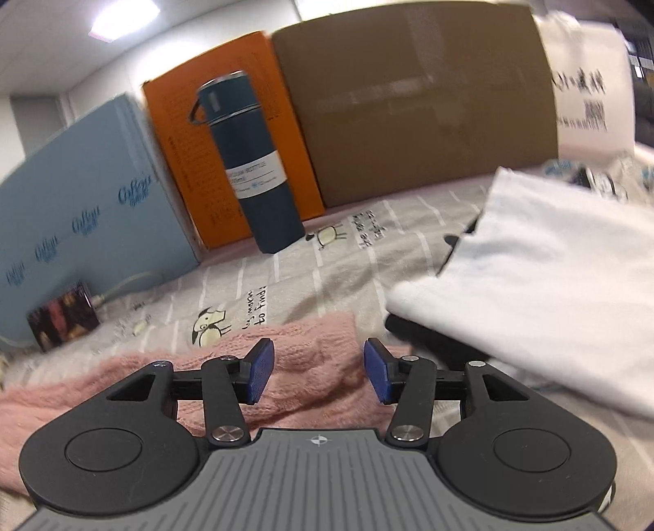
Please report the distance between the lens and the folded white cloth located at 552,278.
The estimated depth of the folded white cloth located at 552,278 from the camera is 16.1 centimeters.
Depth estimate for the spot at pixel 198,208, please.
From where the picture was taken, the spot at pixel 198,208 is about 40.2 centimeters away.
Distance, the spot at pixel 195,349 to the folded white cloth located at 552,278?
The actual distance between the spot at pixel 195,349 and the folded white cloth located at 552,278 is close to 26.5 centimeters.
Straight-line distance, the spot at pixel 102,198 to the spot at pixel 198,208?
Going straight from the spot at pixel 102,198 to the spot at pixel 198,208 covers 14.1 centimeters.
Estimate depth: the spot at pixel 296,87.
The spot at pixel 296,87 appears at a camera distance of 34.1 centimeters.
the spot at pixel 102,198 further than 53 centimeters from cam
no
